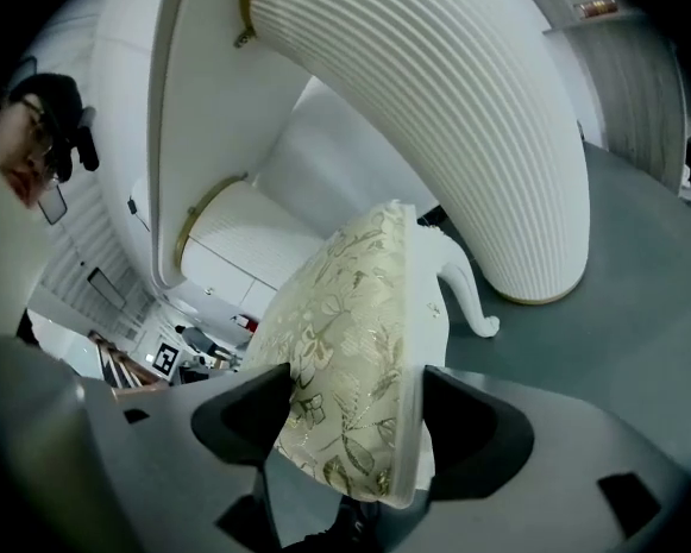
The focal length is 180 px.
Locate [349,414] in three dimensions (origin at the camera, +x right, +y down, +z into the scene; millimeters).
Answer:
(1, 61, 67)

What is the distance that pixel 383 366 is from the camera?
71 mm

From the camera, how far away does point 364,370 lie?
7.4 cm

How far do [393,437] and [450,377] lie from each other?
0.034 metres

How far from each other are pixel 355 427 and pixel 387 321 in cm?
5.0

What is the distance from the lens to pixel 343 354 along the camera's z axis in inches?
3.19

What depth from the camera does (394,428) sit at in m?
0.058

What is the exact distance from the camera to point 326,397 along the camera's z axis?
7.5 cm

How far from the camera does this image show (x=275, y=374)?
7.2 cm

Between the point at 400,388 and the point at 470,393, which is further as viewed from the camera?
the point at 400,388

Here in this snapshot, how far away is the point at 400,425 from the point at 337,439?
1.16 inches

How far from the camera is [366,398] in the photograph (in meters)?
0.068

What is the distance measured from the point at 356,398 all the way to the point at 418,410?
0.028m

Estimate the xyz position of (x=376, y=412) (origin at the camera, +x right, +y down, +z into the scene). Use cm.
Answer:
(1.3, 5.7, 6.4)

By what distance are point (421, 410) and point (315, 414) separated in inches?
1.97

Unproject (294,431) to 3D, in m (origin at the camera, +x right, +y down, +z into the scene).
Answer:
(-0.029, 0.083, 0.077)

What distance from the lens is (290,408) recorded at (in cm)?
8.1

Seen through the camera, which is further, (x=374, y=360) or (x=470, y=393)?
(x=374, y=360)

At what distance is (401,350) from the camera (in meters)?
0.074
